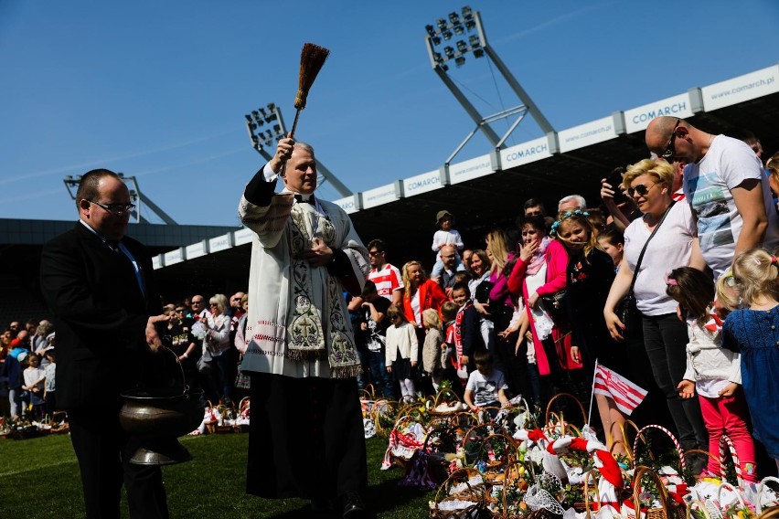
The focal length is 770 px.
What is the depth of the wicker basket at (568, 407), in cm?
476.0
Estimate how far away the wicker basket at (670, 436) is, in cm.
377.9
